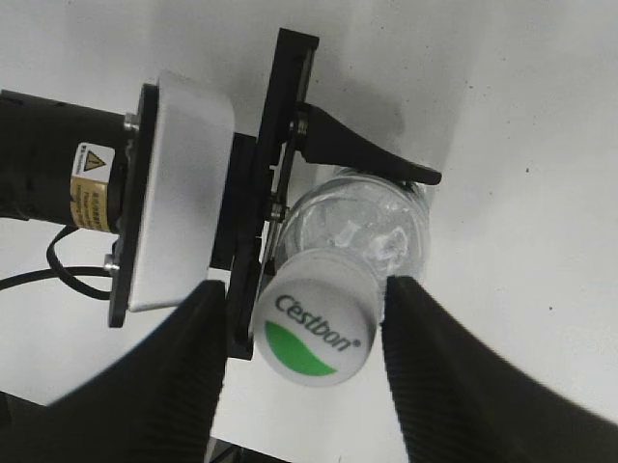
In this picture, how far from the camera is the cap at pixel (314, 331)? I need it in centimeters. 11 cm.
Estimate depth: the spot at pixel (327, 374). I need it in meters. 0.12 m.
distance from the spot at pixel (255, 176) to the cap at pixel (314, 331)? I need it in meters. 0.10 m.
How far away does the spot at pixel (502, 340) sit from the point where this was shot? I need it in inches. 11 in.
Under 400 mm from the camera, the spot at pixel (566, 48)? Yes.
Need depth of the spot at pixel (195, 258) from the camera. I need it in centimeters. 14 cm.
